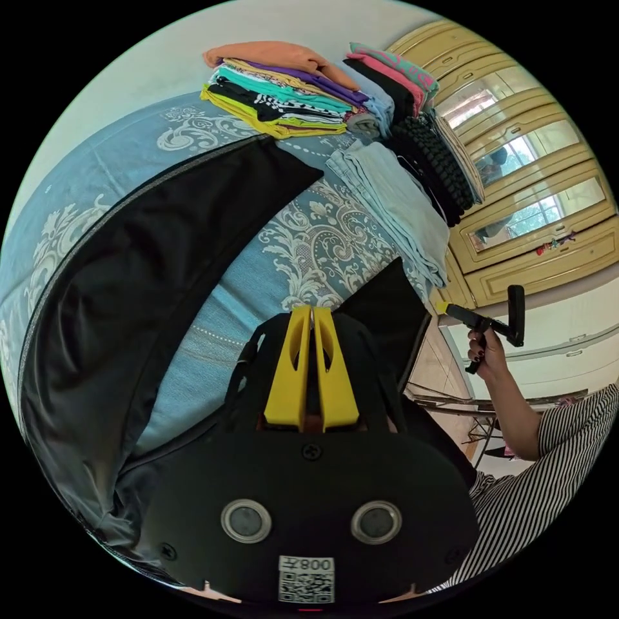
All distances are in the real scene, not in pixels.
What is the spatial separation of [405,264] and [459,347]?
176.5cm

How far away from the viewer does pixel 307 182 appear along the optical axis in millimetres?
303

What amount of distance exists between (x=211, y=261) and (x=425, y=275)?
476 millimetres

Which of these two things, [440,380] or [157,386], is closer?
[157,386]

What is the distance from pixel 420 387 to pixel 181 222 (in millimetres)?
1684

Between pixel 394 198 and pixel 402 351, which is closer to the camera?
pixel 402 351

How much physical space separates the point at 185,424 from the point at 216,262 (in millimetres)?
205

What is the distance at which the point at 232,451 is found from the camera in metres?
0.045

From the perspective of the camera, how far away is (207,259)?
0.203 metres

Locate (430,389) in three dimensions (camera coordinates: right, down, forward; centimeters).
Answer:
(105.2, 66.2, 132.5)

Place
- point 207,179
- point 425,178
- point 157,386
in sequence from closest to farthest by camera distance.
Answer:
point 157,386
point 207,179
point 425,178

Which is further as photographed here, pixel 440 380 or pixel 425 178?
pixel 440 380

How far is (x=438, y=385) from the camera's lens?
1415 mm

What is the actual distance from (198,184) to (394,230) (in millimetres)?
417

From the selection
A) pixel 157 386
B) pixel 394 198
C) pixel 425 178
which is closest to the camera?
pixel 157 386

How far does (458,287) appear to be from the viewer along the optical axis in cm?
121.1

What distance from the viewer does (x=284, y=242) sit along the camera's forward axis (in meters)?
0.264

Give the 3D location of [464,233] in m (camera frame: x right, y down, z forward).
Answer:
(1.050, -0.555, 0.905)

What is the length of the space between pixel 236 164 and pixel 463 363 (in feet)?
8.115

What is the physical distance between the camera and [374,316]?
11.87 inches

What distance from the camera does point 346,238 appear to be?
32.5 cm

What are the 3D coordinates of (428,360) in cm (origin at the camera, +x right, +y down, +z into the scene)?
(102.1, 39.5, 136.8)

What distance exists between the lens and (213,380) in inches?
7.40
